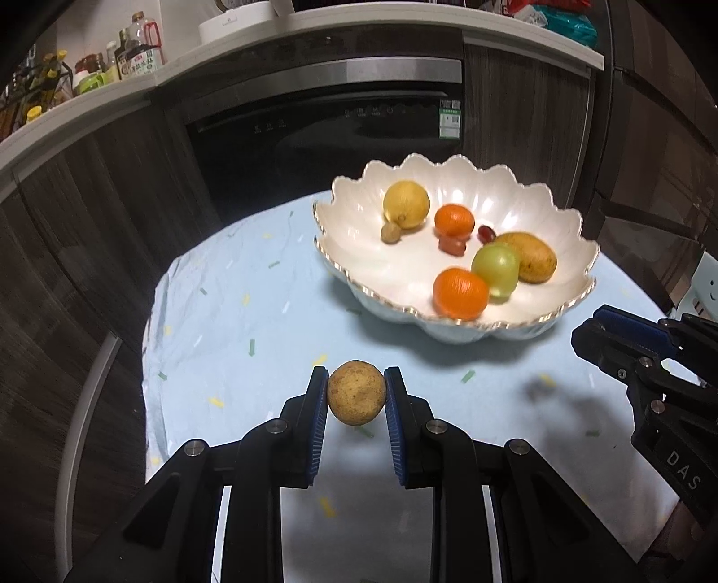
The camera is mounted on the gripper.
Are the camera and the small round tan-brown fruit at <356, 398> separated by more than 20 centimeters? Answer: no
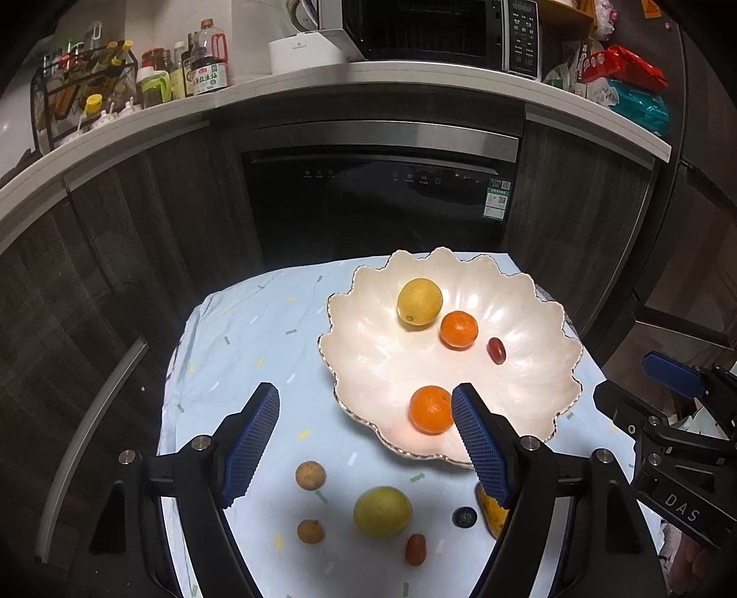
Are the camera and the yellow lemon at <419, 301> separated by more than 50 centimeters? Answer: no
